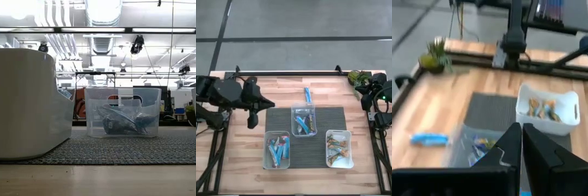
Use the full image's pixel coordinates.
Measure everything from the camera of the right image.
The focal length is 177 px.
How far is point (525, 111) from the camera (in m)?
0.619
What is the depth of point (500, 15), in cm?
277.9
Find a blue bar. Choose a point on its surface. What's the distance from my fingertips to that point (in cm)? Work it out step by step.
Where the fingertips would meet: pixel (521, 130), depth ≈ 11.0 cm
Blue bar: pixel (430, 139), depth ≈ 52.7 cm
Forward = object depth − fingertip depth = 52.7 − 11.0 = 41.7 cm
Right of the fingertips ≈ -23.6 cm
Down from the fingertips ≈ 10.1 cm
Straight-line distance = √(forward² + right² + down²) = √(41.7² + (-23.6)² + 10.1²) = 49.0 cm
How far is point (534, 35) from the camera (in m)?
2.283
